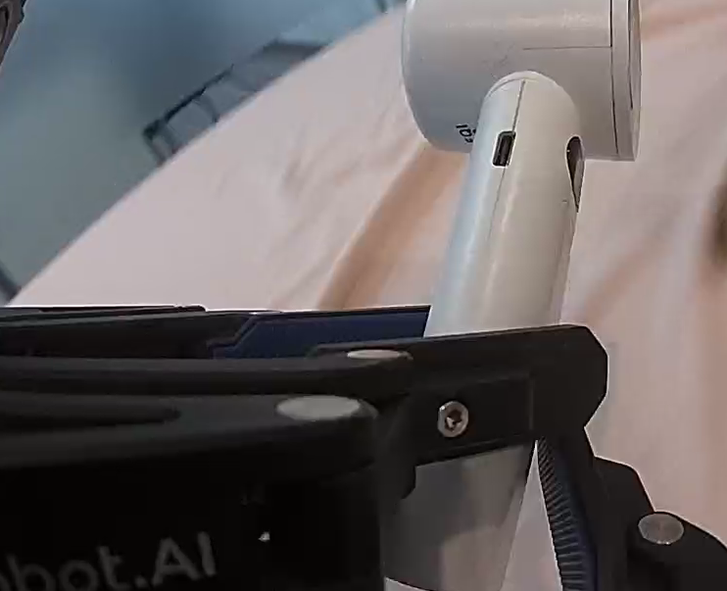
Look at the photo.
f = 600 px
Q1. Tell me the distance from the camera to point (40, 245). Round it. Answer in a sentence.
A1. Point (40, 245) has a depth from the camera of 132 centimetres.

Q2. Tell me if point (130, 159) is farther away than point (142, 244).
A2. yes

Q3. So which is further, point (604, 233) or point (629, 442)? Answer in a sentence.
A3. Comparing point (604, 233) with point (629, 442), the object at greater depth is point (604, 233).

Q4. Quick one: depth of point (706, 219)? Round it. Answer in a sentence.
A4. By my estimate, point (706, 219) is 28 centimetres from the camera.

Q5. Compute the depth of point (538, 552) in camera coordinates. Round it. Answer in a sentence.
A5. The range from the camera to point (538, 552) is 21 centimetres.

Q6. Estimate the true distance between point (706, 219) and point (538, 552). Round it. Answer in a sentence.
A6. Measured point to point, point (706, 219) and point (538, 552) are 20 centimetres apart.

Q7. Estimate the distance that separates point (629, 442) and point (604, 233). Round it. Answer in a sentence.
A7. Between point (629, 442) and point (604, 233), the distance is 13 centimetres.

